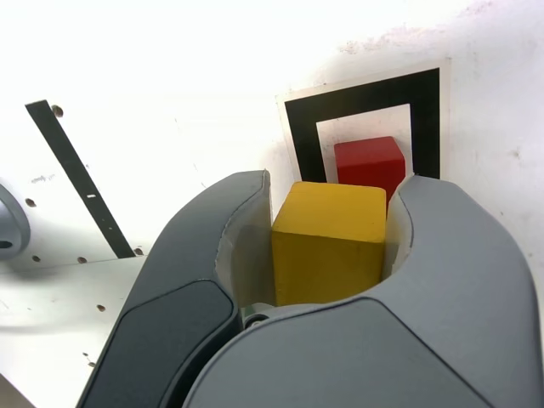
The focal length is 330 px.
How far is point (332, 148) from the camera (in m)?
0.236
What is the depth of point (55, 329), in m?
0.389
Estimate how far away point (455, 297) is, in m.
0.061
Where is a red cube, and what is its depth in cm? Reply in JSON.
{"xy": [371, 161], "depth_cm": 19.9}
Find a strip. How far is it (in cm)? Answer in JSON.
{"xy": [42, 115], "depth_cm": 24.9}
